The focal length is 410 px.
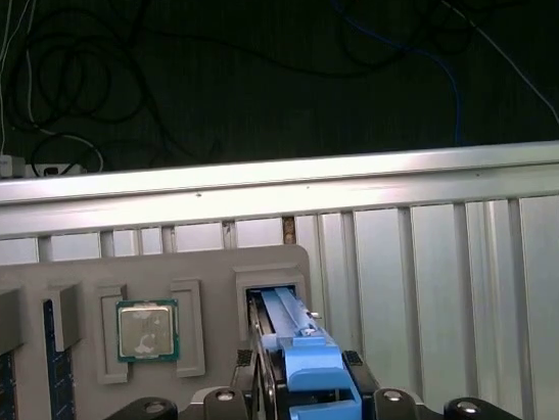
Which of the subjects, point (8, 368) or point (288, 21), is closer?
point (8, 368)

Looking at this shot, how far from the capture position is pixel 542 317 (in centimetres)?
28.2

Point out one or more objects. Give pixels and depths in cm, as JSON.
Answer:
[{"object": "processor chip", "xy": [146, 330], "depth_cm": 23.9}, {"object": "disk", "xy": [303, 371], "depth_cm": 11.2}, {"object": "grey holder tray", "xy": [217, 269], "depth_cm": 25.3}]

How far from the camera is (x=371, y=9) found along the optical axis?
113.3 centimetres

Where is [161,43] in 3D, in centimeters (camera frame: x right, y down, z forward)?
(-32.1, -45.5, 109.8)

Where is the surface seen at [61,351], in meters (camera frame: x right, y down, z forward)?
(-0.124, 0.080, 0.226)

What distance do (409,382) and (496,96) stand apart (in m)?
1.125

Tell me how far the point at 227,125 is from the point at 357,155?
0.879 m

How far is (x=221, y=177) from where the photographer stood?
0.265m

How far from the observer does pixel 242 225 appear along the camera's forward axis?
26.6 centimetres

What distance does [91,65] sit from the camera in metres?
1.088

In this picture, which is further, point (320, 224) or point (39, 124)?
point (39, 124)

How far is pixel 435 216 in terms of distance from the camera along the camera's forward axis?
0.909ft

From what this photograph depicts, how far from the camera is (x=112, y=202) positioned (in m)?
0.261

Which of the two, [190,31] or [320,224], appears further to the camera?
[190,31]

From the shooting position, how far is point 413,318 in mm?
275

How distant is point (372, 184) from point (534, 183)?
11.6 centimetres

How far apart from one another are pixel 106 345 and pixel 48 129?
3.390ft
